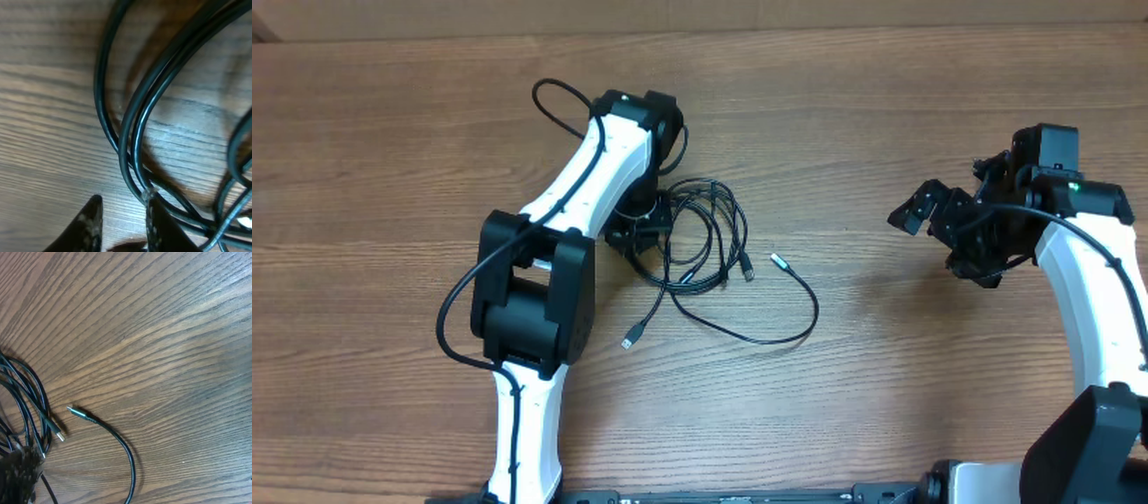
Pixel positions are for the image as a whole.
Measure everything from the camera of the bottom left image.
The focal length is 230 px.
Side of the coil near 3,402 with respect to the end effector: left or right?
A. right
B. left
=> B. left
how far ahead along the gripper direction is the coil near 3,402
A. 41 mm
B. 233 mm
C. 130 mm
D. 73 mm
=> B. 233 mm
